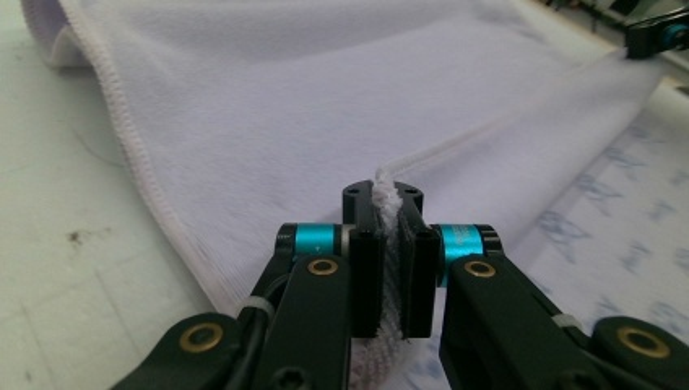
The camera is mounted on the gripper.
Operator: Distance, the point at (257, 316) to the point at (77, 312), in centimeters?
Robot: About 7.9 centimeters, straight-line.
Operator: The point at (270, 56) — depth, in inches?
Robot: About 8.1 inches.
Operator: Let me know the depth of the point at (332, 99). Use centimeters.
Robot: 20.1 centimeters from the camera.
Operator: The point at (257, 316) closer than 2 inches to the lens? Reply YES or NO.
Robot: NO.
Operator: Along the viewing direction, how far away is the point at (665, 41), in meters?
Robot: Maybe 0.260 meters.
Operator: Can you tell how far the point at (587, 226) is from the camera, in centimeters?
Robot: 18.8 centimeters from the camera.
